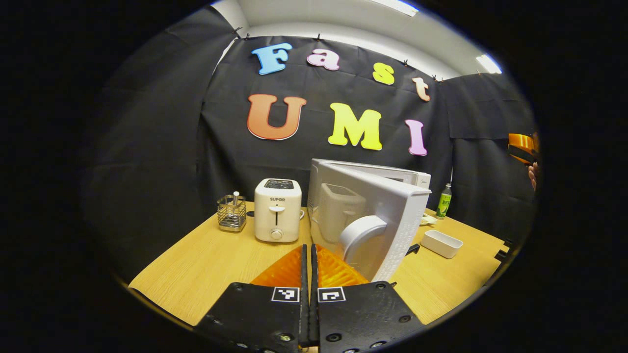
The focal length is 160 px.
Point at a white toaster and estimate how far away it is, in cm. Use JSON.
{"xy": [277, 191], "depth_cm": 36.3}
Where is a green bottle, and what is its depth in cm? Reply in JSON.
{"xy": [445, 196], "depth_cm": 55.7}
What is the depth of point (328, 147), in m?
0.814
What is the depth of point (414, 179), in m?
0.440
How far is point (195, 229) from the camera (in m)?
0.336
